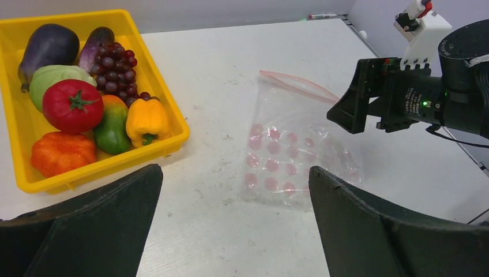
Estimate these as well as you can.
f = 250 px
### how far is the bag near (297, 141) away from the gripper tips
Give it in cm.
42 cm.

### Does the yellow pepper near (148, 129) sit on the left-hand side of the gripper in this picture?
Yes.

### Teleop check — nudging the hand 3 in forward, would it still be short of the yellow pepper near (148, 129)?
Yes.

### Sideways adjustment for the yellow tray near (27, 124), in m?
0.36 m left.

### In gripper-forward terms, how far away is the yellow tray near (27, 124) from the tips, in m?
0.20 m.

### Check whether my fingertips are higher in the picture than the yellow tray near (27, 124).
No.

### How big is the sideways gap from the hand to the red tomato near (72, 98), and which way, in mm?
242 mm left.

